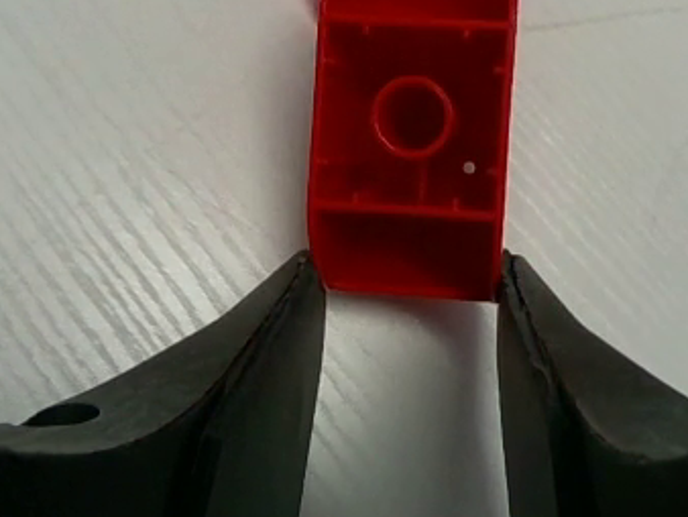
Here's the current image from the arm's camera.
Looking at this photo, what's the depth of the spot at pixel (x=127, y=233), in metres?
0.157 metres
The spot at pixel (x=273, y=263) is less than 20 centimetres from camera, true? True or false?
true
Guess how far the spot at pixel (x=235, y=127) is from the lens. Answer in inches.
6.5 inches
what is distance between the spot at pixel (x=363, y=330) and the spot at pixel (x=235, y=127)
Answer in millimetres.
49 millimetres
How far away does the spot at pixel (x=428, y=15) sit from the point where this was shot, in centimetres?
14.1 centimetres
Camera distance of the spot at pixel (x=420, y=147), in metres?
0.137 metres
